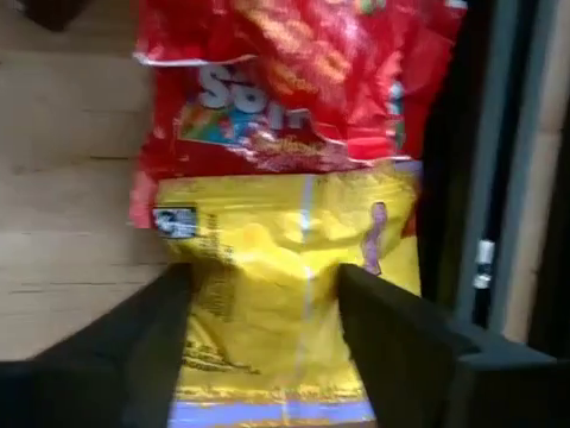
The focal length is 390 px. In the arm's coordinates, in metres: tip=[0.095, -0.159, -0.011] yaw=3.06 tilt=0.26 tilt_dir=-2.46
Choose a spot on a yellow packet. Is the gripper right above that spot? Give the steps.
Yellow packet: at (290, 274)
Going straight down, the gripper lands at: (269, 279)
Gap right in the image ≈ 0.002 m
Gap up in the image ≈ 0.006 m
Image right, in the arm's axes = (cos(yaw), sin(yaw)) = (cos(3.06), sin(3.06)) = (-0.997, 0.082)
Image up, in the arm's axes = (-sin(yaw), cos(yaw)) = (-0.082, -0.997)
Move = gap right · image right + gap up · image up = 0.002 · (-0.997, 0.082) + 0.006 · (-0.082, -0.997) = (-0.002, -0.006) m
Target = tip + move = (0.095, -0.159) + (-0.002, -0.006) = (0.093, -0.165) m
Length of the move = √((-0.002)² + (-0.006)²) = 0.006 m
Lined up (within 0.02 m)? 0.006 < 0.02, so yes
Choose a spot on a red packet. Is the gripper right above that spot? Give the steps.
Red packet: at (290, 77)
Going straight down, the gripper lands at: (269, 279)
Gap right in the image ≈ -0.003 m
Gap up in the image ≈ 0.051 m
Image right, in the arm's axes = (cos(yaw), sin(yaw)) = (cos(3.06), sin(3.06)) = (-0.997, 0.082)
Image up, in the arm's axes = (-sin(yaw), cos(yaw)) = (-0.082, -0.997)
Move = gap right · image right + gap up · image up = -0.003 · (-0.997, 0.082) + 0.051 · (-0.082, -0.997) = (-0.001, -0.051) m
Target = tip + move = (0.095, -0.159) + (-0.001, -0.051) = (0.094, -0.210) m
Length of the move = √((-0.001)² + (-0.051)²) = 0.051 m
Lined up (within 0.02 m)? 0.051 ≥ 0.02, so no
